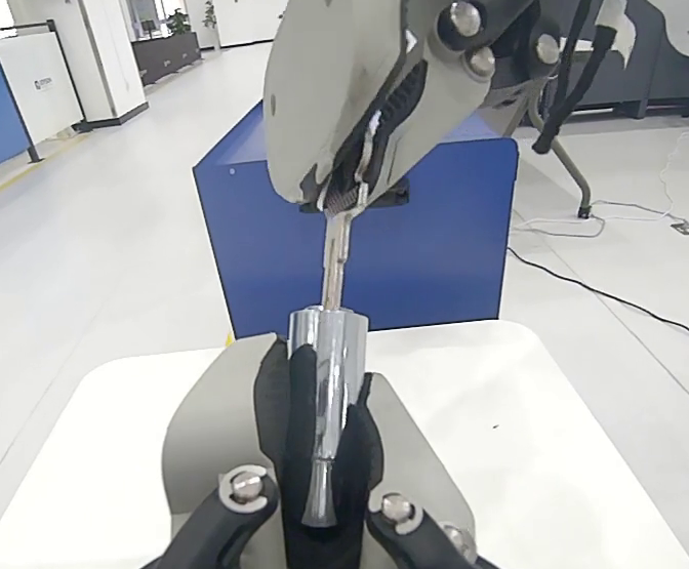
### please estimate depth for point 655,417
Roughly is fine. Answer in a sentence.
Seen from the camera, point 655,417 lies at a depth of 51 inches.

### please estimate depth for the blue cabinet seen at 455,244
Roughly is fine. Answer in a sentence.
Seen from the camera, the blue cabinet seen at 455,244 lies at a depth of 27 inches.

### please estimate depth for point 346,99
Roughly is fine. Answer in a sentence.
Seen from the camera, point 346,99 lies at a depth of 4 inches.

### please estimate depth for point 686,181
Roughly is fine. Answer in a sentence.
Seen from the camera, point 686,181 lies at a depth of 112 inches.

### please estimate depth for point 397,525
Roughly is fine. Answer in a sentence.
Seen from the camera, point 397,525 lies at a depth of 3 inches.

